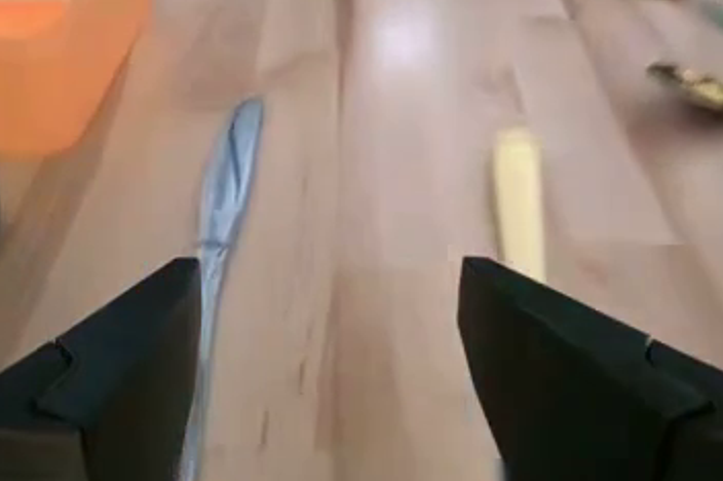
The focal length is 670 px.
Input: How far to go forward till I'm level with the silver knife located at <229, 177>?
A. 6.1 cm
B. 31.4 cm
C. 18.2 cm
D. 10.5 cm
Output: C
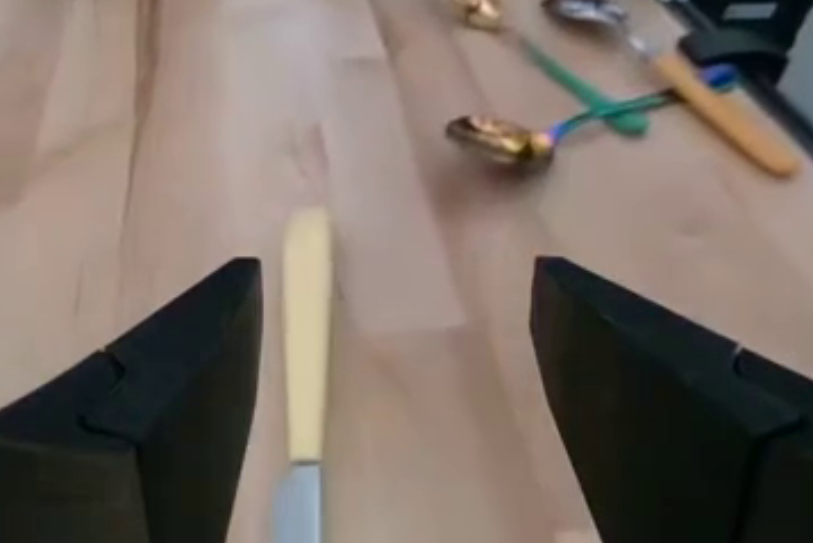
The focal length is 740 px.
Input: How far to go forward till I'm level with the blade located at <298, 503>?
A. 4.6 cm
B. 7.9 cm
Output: B
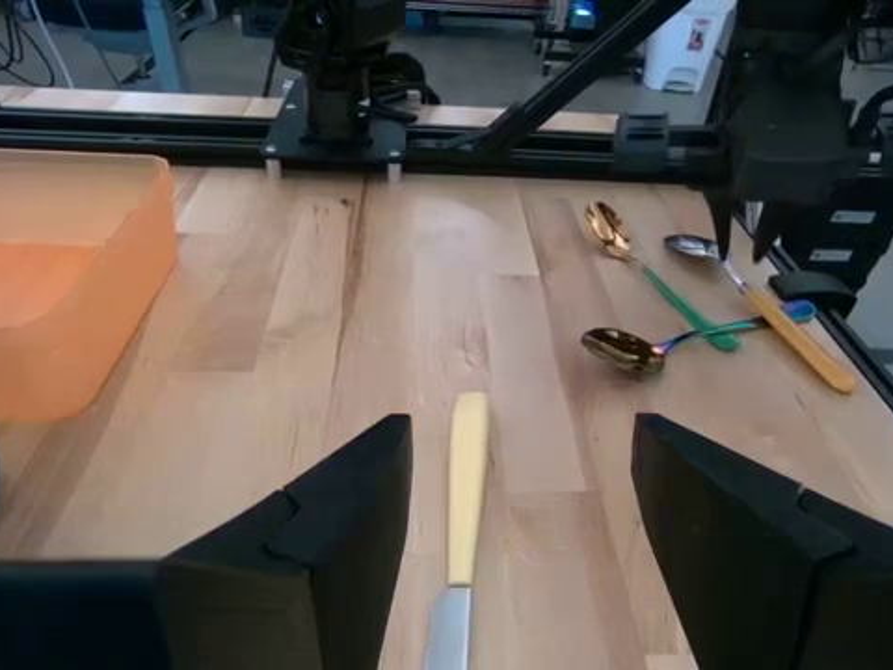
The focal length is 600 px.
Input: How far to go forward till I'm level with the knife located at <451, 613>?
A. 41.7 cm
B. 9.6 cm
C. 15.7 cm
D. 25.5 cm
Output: B
